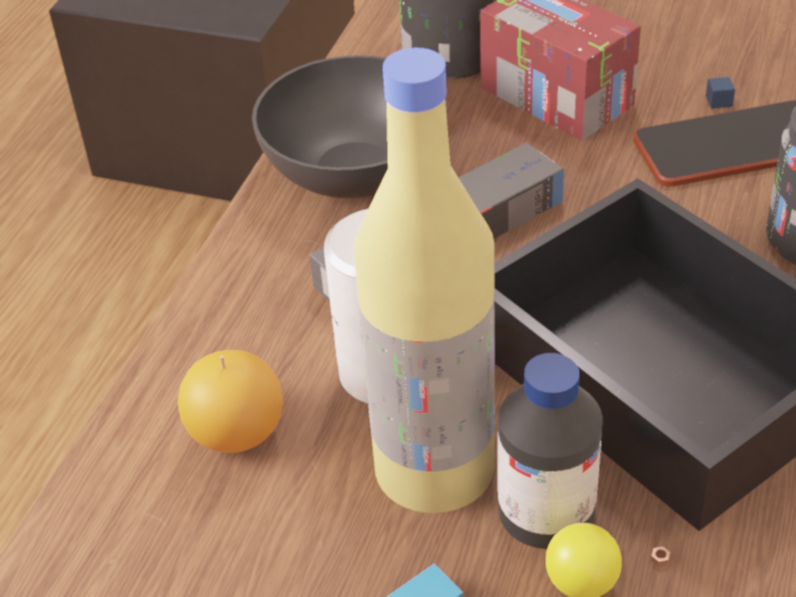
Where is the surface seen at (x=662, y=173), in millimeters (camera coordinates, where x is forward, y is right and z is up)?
(1046, 204, 97)

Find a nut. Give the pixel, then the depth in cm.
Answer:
(663, 552), 79.9 cm

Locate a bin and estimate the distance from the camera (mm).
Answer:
[662,343], 922 mm

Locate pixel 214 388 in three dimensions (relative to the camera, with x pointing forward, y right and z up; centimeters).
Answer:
(83.7, -11.4, -5.6)

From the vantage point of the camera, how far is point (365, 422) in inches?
34.96

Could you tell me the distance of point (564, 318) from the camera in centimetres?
94.4

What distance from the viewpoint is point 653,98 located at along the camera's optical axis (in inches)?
44.60

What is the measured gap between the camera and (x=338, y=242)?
0.834 meters

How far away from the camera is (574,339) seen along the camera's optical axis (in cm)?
92.9

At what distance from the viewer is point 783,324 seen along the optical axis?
899 millimetres

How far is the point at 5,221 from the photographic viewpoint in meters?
2.546

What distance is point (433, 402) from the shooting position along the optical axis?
76.2 cm

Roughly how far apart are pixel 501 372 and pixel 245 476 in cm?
18.7

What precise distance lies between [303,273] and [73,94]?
5.336 feet

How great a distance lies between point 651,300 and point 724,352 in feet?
0.222

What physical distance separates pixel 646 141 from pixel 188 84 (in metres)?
1.445

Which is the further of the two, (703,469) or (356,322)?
(356,322)

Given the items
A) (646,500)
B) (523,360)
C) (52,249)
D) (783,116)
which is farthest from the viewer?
(52,249)

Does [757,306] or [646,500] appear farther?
[757,306]
